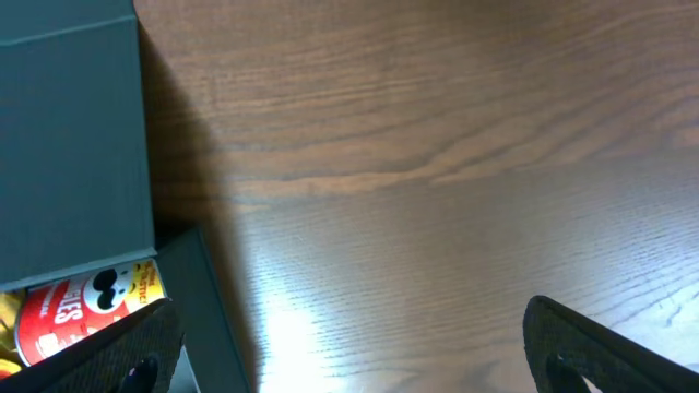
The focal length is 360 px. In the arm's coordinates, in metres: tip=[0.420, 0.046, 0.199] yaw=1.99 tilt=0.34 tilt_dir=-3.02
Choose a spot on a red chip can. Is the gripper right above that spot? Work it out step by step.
Red chip can: pixel (73, 306)
Going straight down, the gripper lands at: (322, 209)
Offset right in the image ≈ -0.166 m
Offset up in the image ≈ -0.053 m
Image right, in the arm's axes = (cos(yaw), sin(yaw)) = (cos(1.99), sin(1.99)) = (-0.407, 0.913)
Image up, in the arm's axes = (-sin(yaw), cos(yaw)) = (-0.913, -0.407)
Move = offset right × image right + offset up × image up = -0.166 × (-0.407, 0.913) + (-0.053) × (-0.913, -0.407) = (0.116, -0.130) m
Goal = tip + move = (0.420, 0.046) + (0.116, -0.130) = (0.536, -0.084) m
Distance to move = √(0.116² + (-0.130)²) = 0.174 m
Lined up (within 0.02 m)? 0.174 ≥ 0.02, so no
